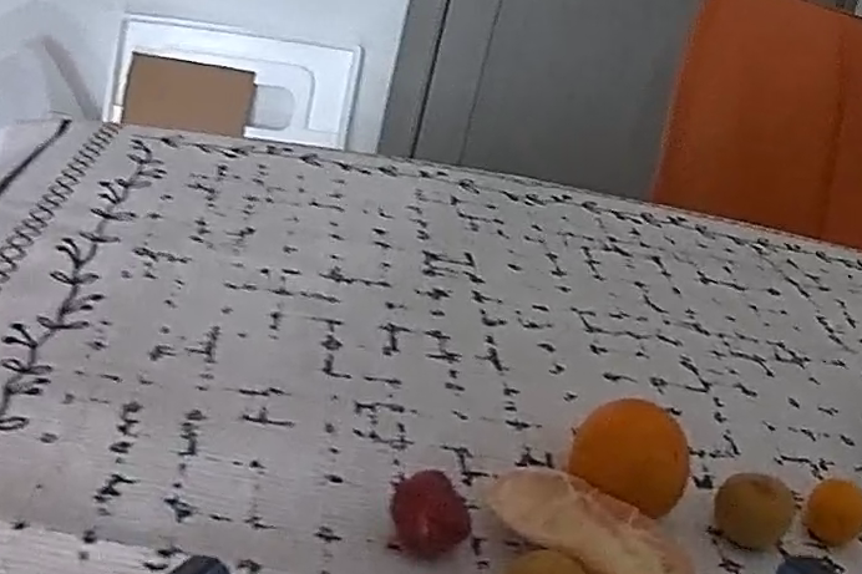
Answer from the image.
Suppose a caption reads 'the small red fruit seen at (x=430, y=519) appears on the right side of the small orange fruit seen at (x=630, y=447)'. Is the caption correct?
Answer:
no
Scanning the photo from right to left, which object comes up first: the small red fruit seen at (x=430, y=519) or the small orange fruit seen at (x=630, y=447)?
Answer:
the small orange fruit
